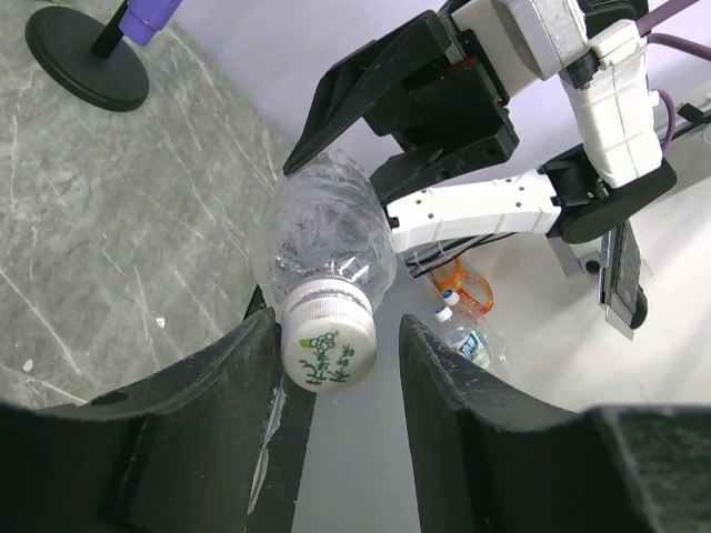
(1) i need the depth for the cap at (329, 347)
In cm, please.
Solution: 13.1 cm.
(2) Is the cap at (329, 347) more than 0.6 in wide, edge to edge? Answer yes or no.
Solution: Yes.
